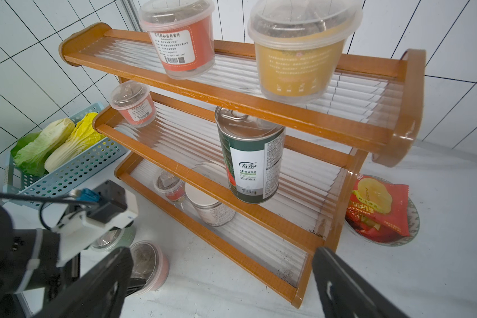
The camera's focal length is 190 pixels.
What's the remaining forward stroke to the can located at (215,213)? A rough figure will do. The can located at (215,213) is 199 millimetres ahead.
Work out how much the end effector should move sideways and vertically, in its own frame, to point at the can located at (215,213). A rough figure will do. The gripper should go 15 millimetres left and 165 millimetres down.
